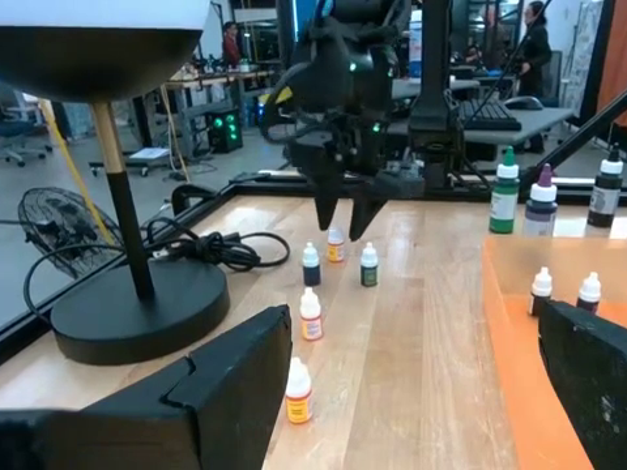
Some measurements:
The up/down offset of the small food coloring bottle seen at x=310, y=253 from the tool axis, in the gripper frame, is 0.116 m down.
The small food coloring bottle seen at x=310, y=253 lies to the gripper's left.
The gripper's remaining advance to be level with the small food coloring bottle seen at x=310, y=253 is 0.329 m.
